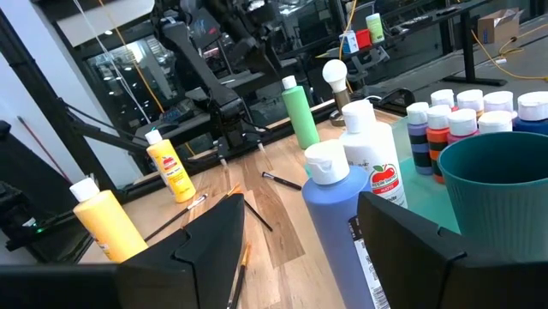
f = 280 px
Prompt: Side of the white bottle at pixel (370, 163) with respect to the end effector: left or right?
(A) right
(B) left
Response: (A) right

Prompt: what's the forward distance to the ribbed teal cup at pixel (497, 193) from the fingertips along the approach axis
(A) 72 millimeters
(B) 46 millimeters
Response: (A) 72 millimeters

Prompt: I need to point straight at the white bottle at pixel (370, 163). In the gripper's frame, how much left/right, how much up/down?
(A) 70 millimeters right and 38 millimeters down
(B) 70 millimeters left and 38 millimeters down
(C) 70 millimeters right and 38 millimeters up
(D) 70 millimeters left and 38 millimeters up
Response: (A) 70 millimeters right and 38 millimeters down

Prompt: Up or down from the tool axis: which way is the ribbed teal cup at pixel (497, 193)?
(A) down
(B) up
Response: (A) down

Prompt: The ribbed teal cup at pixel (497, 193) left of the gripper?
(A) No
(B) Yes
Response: (A) No

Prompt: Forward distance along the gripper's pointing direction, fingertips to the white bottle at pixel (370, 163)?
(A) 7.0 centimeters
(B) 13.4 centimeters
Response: (B) 13.4 centimeters

